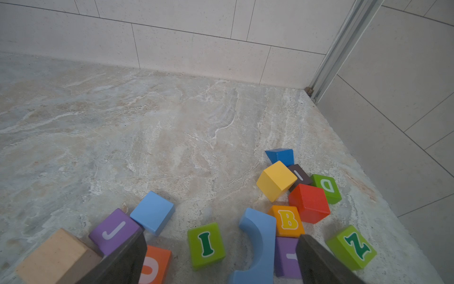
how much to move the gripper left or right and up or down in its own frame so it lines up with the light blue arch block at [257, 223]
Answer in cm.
The gripper should go 3.4 centimetres to the right and 3.4 centimetres down.

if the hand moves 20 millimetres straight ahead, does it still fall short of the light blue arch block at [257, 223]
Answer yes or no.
Yes

